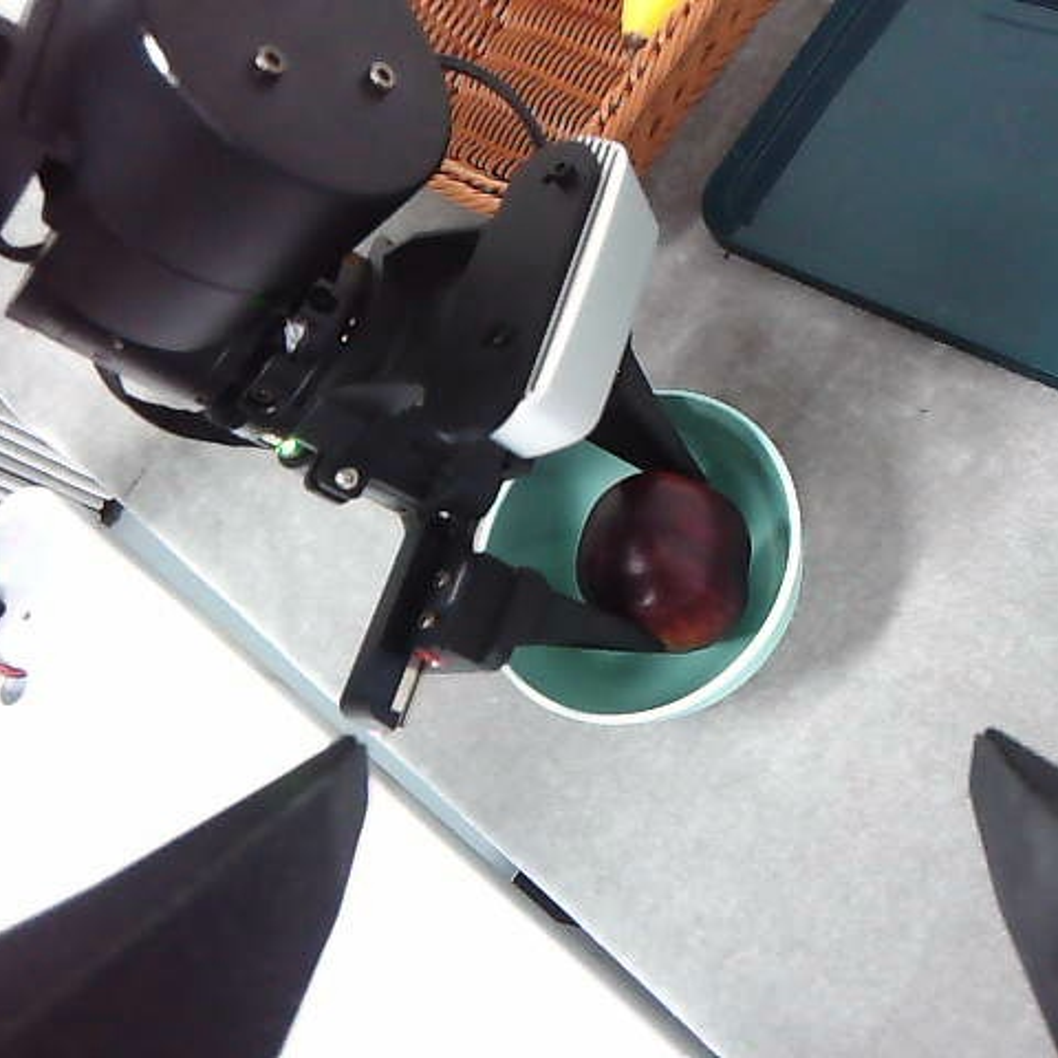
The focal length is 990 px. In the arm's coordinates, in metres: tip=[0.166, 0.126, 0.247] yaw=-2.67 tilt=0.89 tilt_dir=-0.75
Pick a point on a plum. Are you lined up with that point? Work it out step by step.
Plum: at (664, 554)
Going straight down, the gripper lands at: (952, 913)
Offset right in the picture ≈ -0.064 m
Offset up in the picture ≈ 0.099 m
Picture right, in the arm's axes = (cos(yaw), sin(yaw)) = (cos(-2.67), sin(-2.67)) = (-0.891, -0.454)
Picture up, in the arm's axes = (-sin(yaw), cos(yaw)) = (0.454, -0.891)
Move = offset right × picture right + offset up × picture up = -0.064 × (-0.891, -0.454) + 0.099 × (0.454, -0.891) = (0.102, -0.059) m
New position = tip + move = (0.166, 0.126) + (0.102, -0.059) = (0.268, 0.067) m
Distance to move = √(0.102² + (-0.059)²) = 0.118 m
Lined up (within 0.02 m)? 0.118 ≥ 0.02, so no
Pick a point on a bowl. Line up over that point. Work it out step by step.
Bowl: at (776, 499)
Going straight down, the gripper lands at: (952, 913)
Offset right in the picture ≈ -0.035 m
Offset up in the picture ≈ 0.126 m
Picture right, in the arm's axes = (cos(yaw), sin(yaw)) = (cos(-2.67), sin(-2.67)) = (-0.891, -0.454)
Picture up, in the arm's axes = (-sin(yaw), cos(yaw)) = (0.454, -0.891)
Move = offset right × picture right + offset up × picture up = -0.035 × (-0.891, -0.454) + 0.126 × (0.454, -0.891) = (0.088, -0.096) m
New position = tip + move = (0.166, 0.126) + (0.088, -0.096) = (0.254, 0.030) m
Distance to move = √(0.088² + (-0.096)²) = 0.130 m
Lined up to begin with (within 0.02 m)? 0.130 ≥ 0.02, so no
